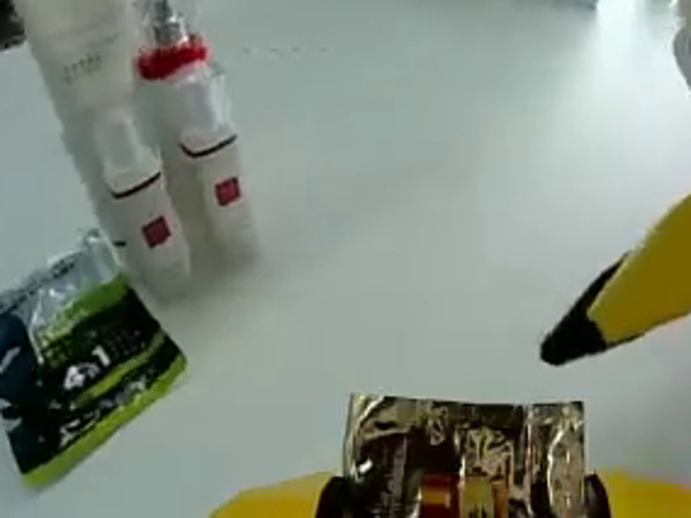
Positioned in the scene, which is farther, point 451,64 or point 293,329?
point 451,64

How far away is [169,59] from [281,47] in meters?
0.367

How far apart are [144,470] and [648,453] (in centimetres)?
23.7

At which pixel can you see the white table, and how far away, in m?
(458, 212), 0.334 m

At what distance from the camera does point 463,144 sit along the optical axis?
39.7cm

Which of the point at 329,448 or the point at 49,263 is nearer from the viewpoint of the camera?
the point at 329,448

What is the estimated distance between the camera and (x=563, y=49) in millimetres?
561

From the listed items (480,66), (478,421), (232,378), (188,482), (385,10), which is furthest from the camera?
(385,10)

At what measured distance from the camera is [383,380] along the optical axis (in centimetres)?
24.7

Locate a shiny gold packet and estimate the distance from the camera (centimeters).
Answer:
[465, 509], 9.4 centimeters

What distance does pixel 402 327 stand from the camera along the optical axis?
26.9 cm

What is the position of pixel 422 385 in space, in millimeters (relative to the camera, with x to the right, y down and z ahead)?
(36, 61, 241)

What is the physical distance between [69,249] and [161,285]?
10.8cm

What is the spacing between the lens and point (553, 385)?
232mm

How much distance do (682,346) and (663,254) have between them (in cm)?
18.2

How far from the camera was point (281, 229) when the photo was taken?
13.17 inches

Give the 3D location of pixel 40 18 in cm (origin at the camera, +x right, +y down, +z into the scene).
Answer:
(-15.0, -10.7, 19.0)

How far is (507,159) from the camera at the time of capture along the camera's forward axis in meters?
0.378

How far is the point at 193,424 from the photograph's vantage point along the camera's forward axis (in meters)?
0.236
